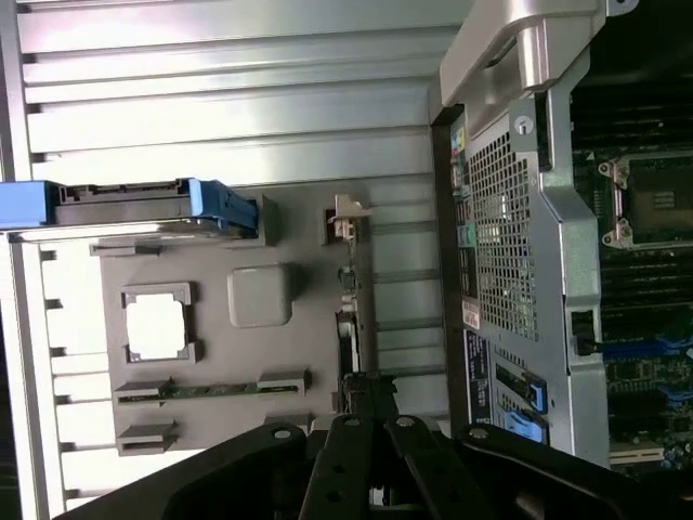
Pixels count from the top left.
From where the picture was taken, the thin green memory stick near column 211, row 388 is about 33.6 cm away.
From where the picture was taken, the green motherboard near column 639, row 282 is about 33.6 cm away.
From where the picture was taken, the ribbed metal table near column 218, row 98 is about 34.7 cm away.
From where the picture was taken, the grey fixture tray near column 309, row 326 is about 34.4 cm away.
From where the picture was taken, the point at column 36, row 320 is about 34.9 cm away.
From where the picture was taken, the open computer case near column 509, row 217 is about 23.7 cm away.
